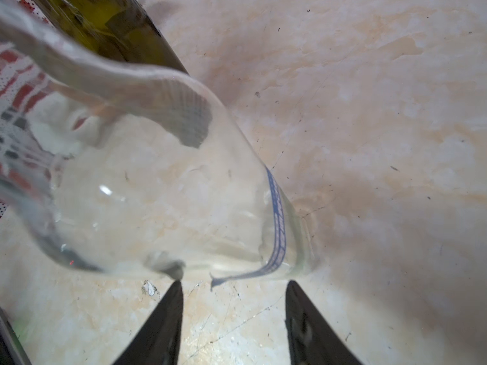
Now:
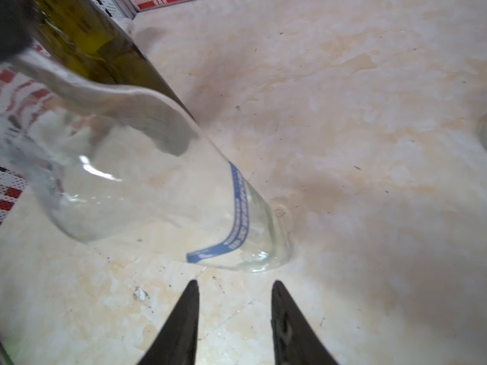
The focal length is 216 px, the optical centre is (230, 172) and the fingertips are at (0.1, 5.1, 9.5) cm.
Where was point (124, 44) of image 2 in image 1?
[136, 16]
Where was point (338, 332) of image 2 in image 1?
[366, 350]
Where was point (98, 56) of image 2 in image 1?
[107, 32]
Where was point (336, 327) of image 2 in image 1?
[364, 344]
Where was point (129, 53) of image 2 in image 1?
[142, 27]
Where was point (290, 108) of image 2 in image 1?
[317, 97]
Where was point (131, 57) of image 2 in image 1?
[144, 32]
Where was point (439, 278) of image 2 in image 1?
out of view
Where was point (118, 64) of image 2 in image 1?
[129, 39]
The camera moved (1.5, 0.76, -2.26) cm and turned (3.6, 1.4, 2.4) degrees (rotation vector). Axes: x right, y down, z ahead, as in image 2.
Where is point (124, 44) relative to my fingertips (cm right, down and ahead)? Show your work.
Same point in image 1: (136, 16)
Lens distortion: small
Without the rotation = (136, 16) rotated by (-3.6, -1.4, -2.4) degrees = (128, 38)
Shift in y = 38 - 44 = -6 px, too small to triangulate
Depth ≈ 21.9 cm
Right of the camera ≈ -10.8 cm
Down from the camera ≈ -12.1 cm
From the fingertips = (right, down, depth) - fingertips = (-10.8, -12.1, 21.9) - (0.1, 5.1, 9.5) = (-10.9, -17.2, 12.4) cm
Between the fingers? no
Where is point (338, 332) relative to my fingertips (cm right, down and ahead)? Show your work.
Same point in image 1: (366, 350)
Lens distortion: small
Without the rotation = (366, 350) rotated by (-3.6, -1.4, -2.4) degrees = (374, 365)
Shift in x = 374 - 338 = 36 px
Pixels from centre = 374 - 230 = 144 px
Depth = (focal length · move right - pixels from centre · move ahead) / shift = (216 · 1.5 - 144 · (-2.26)) / 36 = (324 - (-325.44)) / 36 = 649.44 / 36 = 18.0 cm
Right of the camera ≈ 9.0 cm
Down from the camera ≈ 12.5 cm
From the fingertips = (right, down, depth) - fingertips = (9.0, 12.5, 18.0) - (0.1, 5.1, 9.5) = (8.9, 7.4, 8.5) cm
Between the fingers? no
